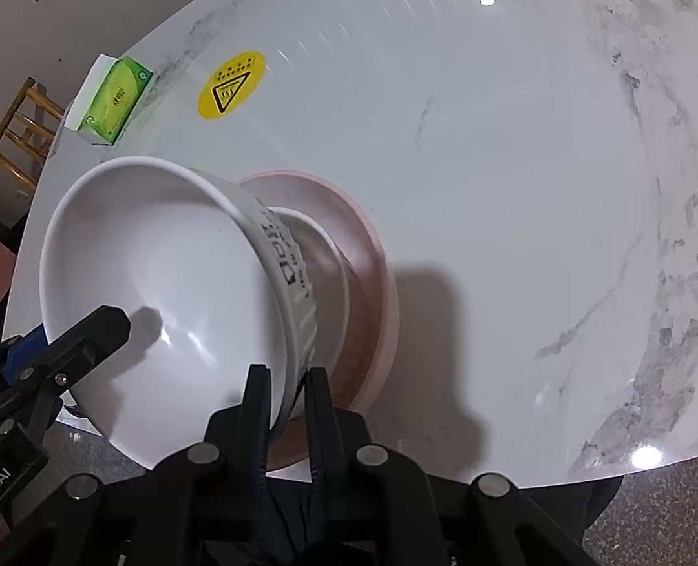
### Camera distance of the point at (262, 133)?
about 0.332 m

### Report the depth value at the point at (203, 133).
about 0.378 m

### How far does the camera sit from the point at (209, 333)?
about 0.155 m

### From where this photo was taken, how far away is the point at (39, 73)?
about 1.037 m

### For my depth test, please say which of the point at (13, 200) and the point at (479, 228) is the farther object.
the point at (13, 200)

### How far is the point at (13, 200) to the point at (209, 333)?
about 2.581 m

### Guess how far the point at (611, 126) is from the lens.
about 0.199 m

